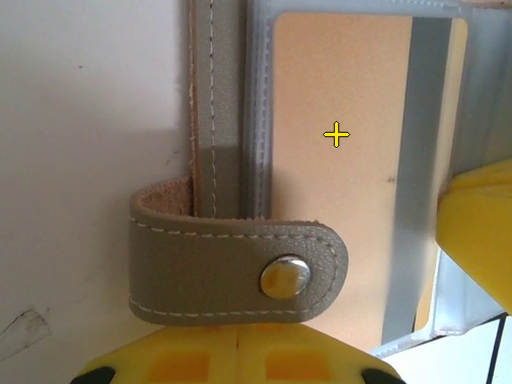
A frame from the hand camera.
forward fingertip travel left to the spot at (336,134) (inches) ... 0.5
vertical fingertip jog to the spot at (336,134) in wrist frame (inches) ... 1.7 up
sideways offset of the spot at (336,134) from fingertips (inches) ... 0.8 to the right
